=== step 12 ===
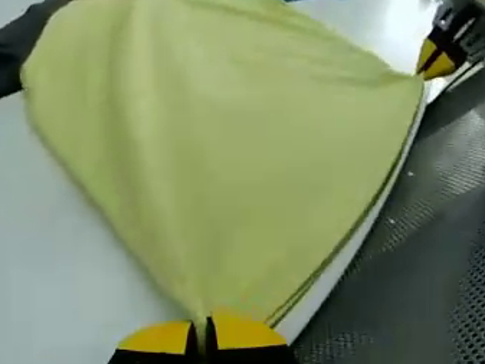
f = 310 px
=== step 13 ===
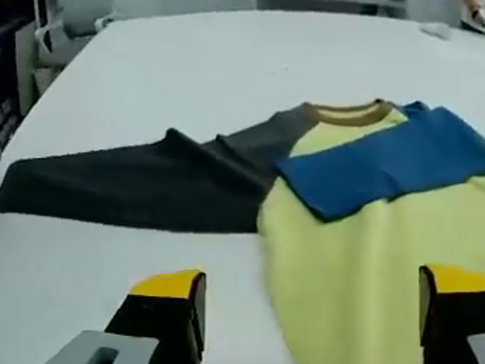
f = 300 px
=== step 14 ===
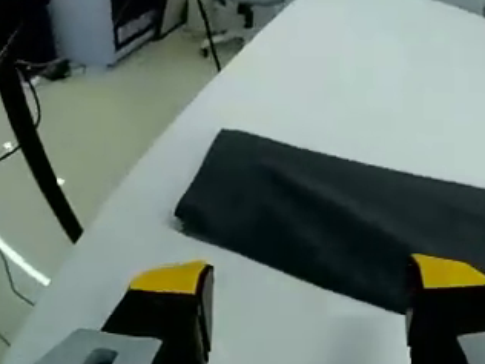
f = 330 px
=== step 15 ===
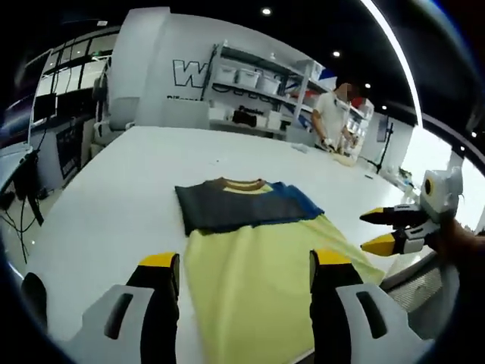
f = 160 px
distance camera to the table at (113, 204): 245 mm
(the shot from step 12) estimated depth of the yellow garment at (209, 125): 195 mm
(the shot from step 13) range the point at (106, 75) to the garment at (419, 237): 565 mm
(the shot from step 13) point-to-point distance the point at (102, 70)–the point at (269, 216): 484 mm
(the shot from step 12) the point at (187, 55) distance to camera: 239 mm
